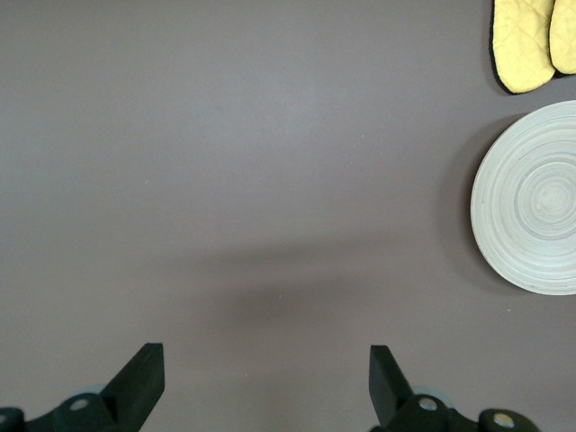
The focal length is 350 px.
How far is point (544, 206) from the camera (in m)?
0.545
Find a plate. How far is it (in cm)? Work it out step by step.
Location: (523, 206)
Edge pixels: (523, 117), (523, 287)
Apparent size = 287 - 117 = 170 px
Real size: about 26.4 cm
Distance = focal length * real size / apparent size = 350 * 26.4 / 170 = 54.4 cm
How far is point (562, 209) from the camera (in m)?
0.547
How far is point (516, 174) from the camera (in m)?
0.531
